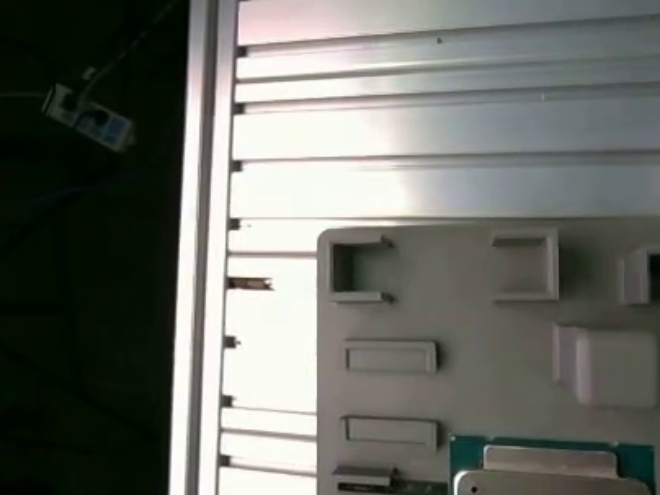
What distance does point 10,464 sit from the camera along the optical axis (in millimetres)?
1360

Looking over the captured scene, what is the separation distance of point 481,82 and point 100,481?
48.39 inches

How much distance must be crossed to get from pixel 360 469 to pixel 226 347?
0.116 m

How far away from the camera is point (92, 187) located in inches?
54.86

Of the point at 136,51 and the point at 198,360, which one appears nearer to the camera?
the point at 198,360

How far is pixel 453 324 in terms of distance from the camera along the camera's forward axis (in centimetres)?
35.4

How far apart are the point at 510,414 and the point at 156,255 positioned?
1.091m

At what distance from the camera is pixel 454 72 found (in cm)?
38.6

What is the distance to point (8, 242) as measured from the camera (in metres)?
1.431

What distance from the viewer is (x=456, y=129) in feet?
1.264

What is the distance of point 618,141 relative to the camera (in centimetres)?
35.9

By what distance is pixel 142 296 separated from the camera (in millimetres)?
1328

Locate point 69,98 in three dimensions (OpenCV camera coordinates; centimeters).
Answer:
(-58.1, -33.1, 142.7)

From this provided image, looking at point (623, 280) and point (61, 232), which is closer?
point (623, 280)

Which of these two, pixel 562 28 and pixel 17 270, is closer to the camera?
pixel 562 28

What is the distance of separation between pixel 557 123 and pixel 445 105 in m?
0.063

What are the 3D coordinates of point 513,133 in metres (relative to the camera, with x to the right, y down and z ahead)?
(0.103, -0.064, 0.377)

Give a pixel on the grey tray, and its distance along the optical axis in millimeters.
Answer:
(487, 312), 351 millimeters
